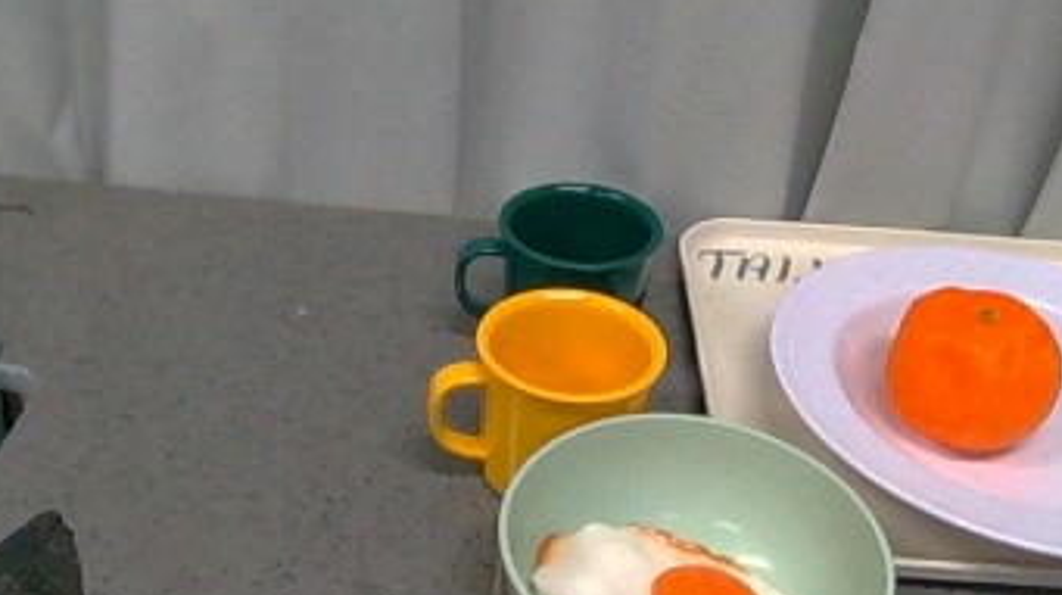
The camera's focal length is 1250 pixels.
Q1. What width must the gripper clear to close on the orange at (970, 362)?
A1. Maybe 0.07m.

